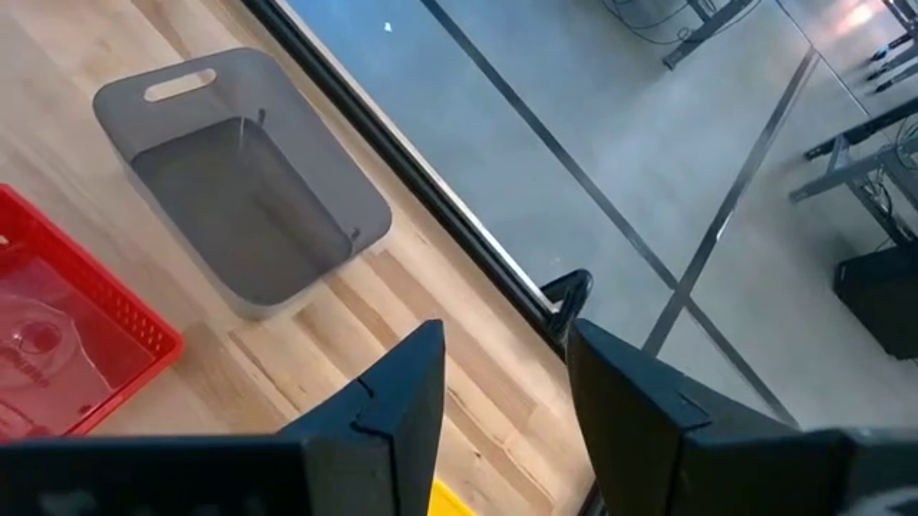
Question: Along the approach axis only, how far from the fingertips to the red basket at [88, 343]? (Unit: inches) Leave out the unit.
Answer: 7.5

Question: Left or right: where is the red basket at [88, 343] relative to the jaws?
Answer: left

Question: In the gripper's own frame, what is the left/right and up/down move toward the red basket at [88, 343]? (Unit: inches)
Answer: left: 11.0 / down: 4.5

